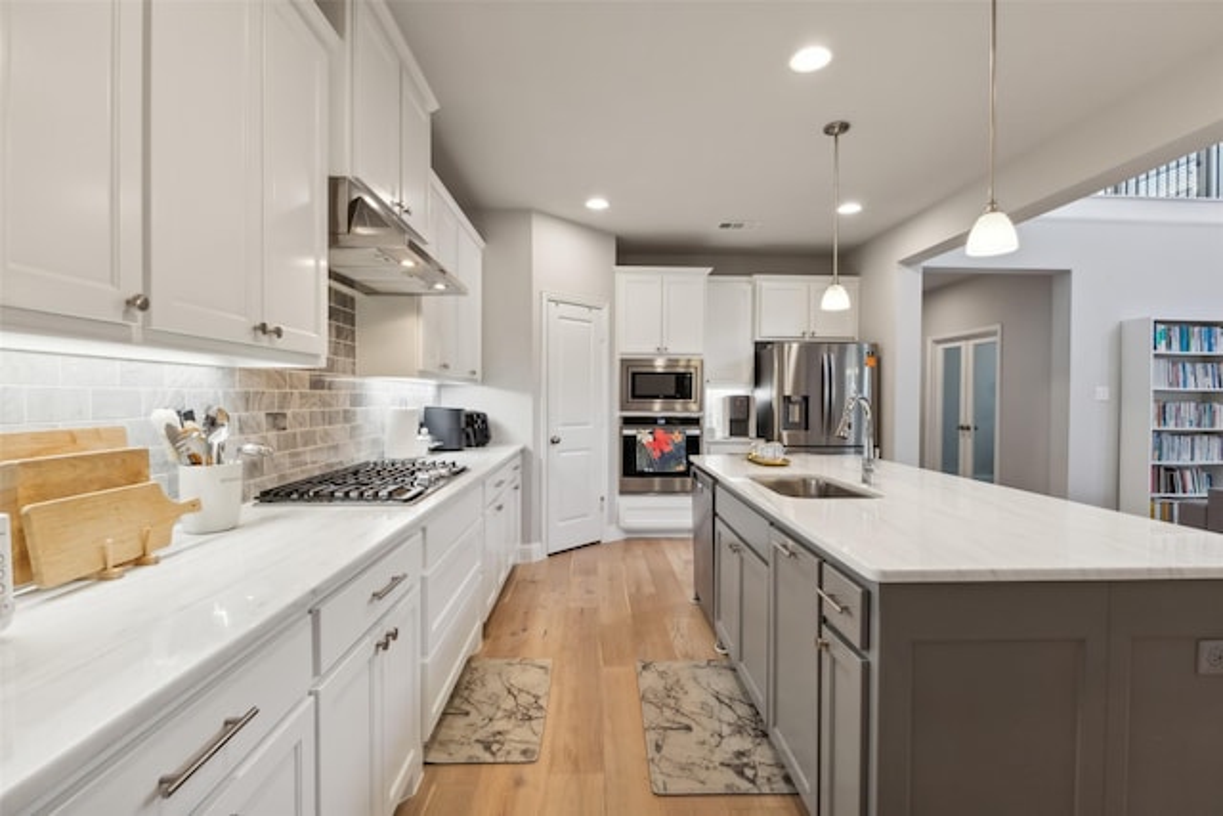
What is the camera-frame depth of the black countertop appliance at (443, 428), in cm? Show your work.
Opposite edges: (443, 406), (443, 451)
True size across the line of sight: about 28.9 cm
Size in the image = 451 - 406 = 45 px
Focal length: about 520 px
Depth = focal length * true size / size in the image = 520 * 28.9 / 45 = 334.0 cm
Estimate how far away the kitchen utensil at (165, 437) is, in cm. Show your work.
Opposite edges: (154, 409), (179, 463)
True size across the line of sight: about 15.1 cm
Size in the image = sqrt((179 - 154)^2 + (463 - 409)^2) = 60 px
Depth = focal length * true size / size in the image = 520 * 15.1 / 60 = 130.9 cm
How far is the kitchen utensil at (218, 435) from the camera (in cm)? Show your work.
Opposite edges: (217, 407), (214, 464)
True size across the line of sight: about 15.5 cm
Size in the image = sqrt((217 - 214)^2 + (464 - 407)^2) = 57 px
Depth = focal length * true size / size in the image = 520 * 15.5 / 57 = 141.4 cm
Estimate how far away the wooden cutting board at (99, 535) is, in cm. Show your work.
Opposite edges: (23, 539), (200, 506)
True size across the line of sight: about 33.9 cm
Size in the image = sqrt((200 - 23)^2 + (539 - 506)^2) = 180 px
Depth = focal length * true size / size in the image = 520 * 33.9 / 180 = 97.9 cm
